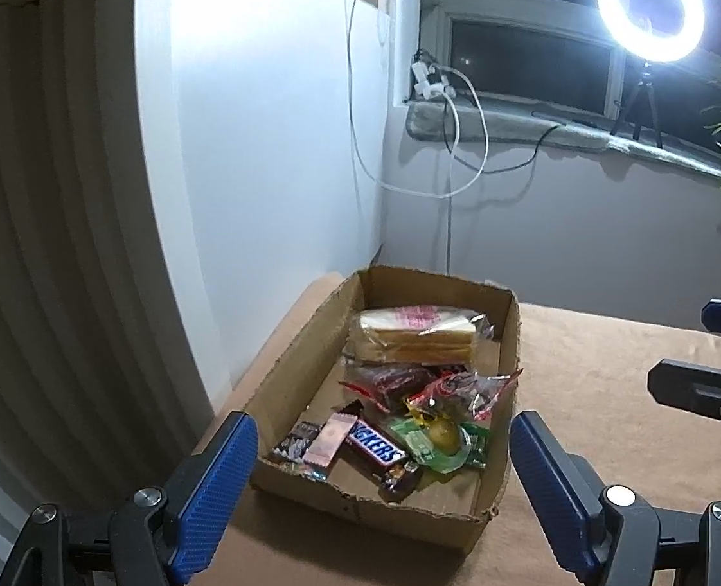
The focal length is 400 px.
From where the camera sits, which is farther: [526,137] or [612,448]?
[526,137]

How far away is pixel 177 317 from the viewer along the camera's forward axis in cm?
26.4

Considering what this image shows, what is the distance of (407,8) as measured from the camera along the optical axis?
2.411 feet

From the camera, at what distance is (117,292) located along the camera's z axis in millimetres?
276

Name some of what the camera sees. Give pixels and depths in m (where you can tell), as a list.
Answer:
- green packet (443, 437): 0.275 m
- shallow cardboard box (457, 531): 0.185 m
- lit ring light (649, 6)
- bagged sliced bread (414, 331): 0.319 m
- ribbed radiator (6, 244)

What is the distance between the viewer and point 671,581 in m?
0.155

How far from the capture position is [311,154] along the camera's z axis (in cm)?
45.8

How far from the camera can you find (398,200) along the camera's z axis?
0.862 metres

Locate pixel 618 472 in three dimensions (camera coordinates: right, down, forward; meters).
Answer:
(0.211, 0.147, 0.250)

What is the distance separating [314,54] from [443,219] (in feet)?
1.711

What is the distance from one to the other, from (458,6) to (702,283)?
124.2 centimetres

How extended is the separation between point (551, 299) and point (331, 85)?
2.261 ft

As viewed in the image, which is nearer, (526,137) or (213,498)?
(213,498)

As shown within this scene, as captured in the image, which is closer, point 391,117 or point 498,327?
point 498,327

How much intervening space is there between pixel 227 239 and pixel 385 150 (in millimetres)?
580

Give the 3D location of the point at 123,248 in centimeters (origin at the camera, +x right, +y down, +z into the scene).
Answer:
(-17.1, -3.3, 24.8)

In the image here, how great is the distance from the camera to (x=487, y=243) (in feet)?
2.785

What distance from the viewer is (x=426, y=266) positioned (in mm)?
921
